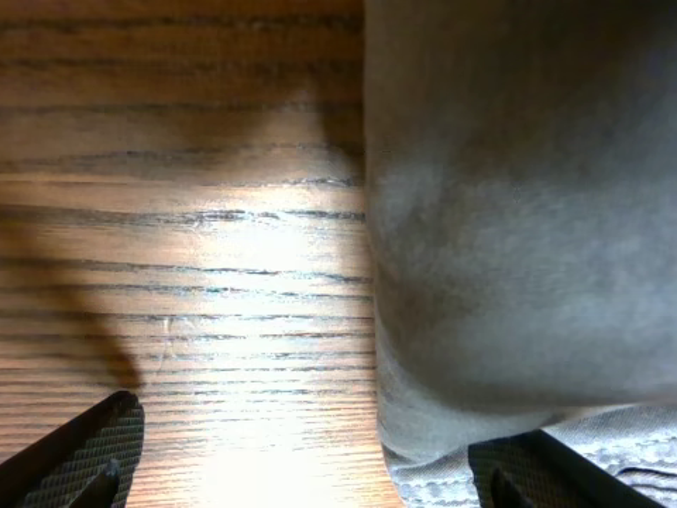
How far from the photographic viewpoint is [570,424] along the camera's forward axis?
0.11 metres

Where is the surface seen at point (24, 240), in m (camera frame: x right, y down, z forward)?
(-0.050, -0.002, 0.069)

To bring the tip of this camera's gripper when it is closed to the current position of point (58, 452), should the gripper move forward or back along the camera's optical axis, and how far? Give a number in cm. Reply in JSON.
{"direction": "back", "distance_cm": 3.0}

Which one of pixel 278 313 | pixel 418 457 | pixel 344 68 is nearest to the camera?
pixel 344 68

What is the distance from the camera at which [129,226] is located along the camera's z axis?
2.81 inches

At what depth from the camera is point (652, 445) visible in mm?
120

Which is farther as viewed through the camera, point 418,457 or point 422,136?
point 418,457

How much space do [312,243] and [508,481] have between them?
0.181 ft

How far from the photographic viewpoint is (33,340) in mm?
82

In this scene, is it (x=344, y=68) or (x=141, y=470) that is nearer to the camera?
(x=344, y=68)

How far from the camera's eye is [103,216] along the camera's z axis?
0.07m

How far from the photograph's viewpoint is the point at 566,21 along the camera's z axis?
2.12 inches

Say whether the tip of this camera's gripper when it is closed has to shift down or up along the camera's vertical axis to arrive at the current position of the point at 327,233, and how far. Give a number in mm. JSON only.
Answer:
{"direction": "up", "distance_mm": 37}

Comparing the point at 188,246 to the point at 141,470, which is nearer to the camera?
the point at 188,246

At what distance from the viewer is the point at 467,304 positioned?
3.00 inches

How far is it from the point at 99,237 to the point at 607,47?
0.245 ft

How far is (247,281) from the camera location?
8.3 centimetres

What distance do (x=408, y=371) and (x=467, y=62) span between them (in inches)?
2.23

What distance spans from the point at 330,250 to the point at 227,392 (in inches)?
1.76

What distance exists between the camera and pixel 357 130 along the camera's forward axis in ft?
0.23

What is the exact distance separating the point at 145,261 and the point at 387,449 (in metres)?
0.08

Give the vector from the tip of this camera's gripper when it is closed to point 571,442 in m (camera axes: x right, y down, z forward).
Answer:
(0.064, 0.012, 0.019)

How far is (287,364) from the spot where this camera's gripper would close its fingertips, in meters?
0.01

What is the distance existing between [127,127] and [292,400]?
0.07 metres

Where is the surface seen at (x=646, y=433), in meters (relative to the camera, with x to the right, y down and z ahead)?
(0.075, 0.044, 0.115)

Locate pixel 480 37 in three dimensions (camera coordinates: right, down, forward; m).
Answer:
(0.017, -0.025, 0.055)

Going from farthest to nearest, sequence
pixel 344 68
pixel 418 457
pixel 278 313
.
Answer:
pixel 418 457, pixel 278 313, pixel 344 68
